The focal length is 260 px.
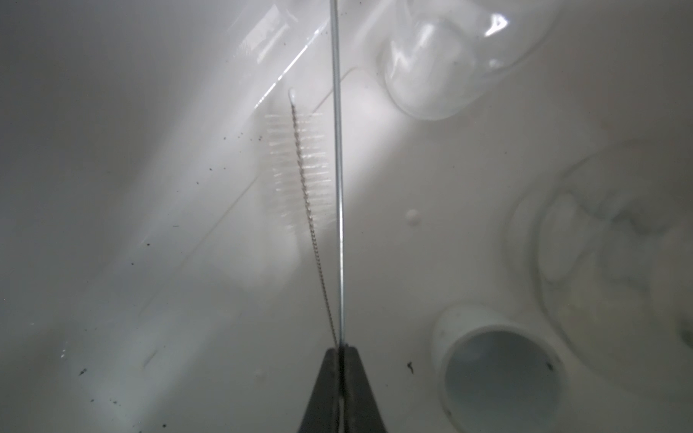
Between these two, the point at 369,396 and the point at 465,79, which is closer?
the point at 369,396

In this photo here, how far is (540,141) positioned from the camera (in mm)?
124

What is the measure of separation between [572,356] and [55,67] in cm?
29.9

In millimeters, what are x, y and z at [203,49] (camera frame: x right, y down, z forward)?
(-70, -77, 124)

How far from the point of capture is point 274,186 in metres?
0.130

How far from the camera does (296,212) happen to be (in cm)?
13.2

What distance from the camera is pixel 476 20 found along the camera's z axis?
12.0cm

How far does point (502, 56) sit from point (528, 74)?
0.046ft

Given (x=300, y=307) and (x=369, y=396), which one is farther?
(x=300, y=307)

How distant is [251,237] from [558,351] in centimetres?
16.7

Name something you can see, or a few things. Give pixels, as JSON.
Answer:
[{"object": "thin rod", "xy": [338, 145]}]

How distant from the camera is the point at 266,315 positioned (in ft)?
0.452

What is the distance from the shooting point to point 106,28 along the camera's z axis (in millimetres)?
125

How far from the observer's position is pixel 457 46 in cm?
12.1

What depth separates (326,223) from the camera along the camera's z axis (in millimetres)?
132

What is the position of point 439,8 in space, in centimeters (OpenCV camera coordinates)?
(4.3, -9.0, 12.0)

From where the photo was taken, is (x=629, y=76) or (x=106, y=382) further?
(x=106, y=382)

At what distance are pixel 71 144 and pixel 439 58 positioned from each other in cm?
19.2
